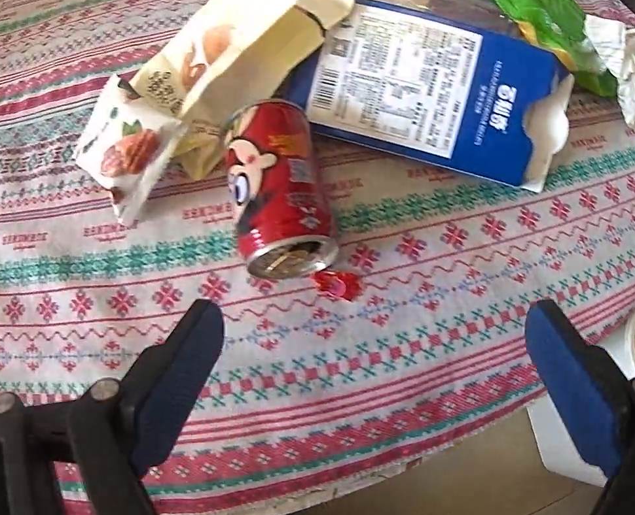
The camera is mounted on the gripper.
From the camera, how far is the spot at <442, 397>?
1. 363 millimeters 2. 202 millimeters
2
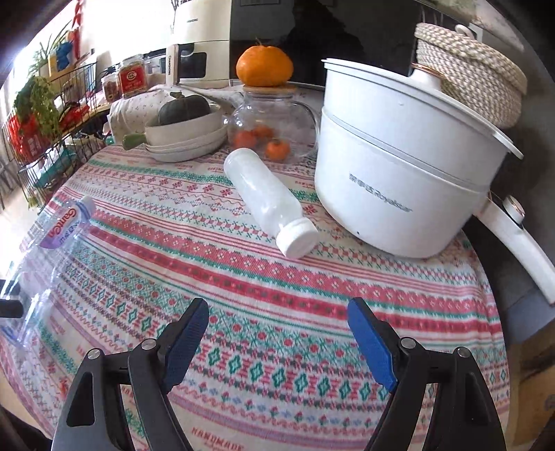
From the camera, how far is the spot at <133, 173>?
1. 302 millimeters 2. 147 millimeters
1
